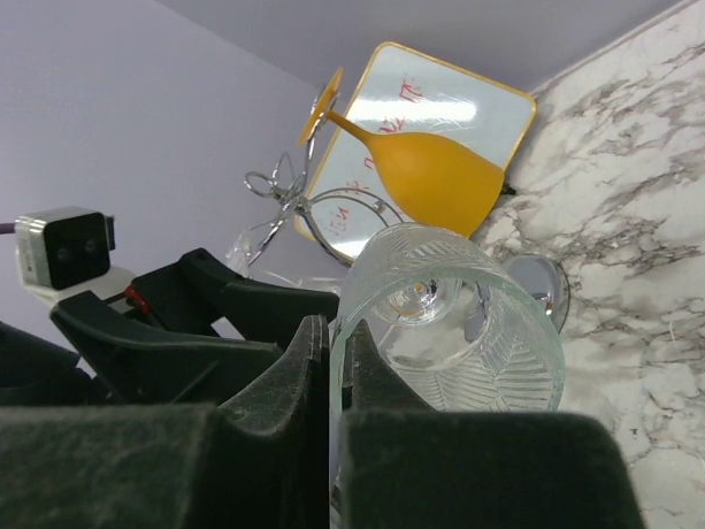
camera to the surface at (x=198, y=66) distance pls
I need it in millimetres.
842 mm
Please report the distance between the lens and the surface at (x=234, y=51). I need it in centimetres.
87.4 cm
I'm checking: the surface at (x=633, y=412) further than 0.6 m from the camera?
no
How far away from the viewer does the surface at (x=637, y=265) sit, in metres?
0.445 m
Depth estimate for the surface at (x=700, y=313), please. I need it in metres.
0.375 m
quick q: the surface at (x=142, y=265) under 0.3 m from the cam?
no
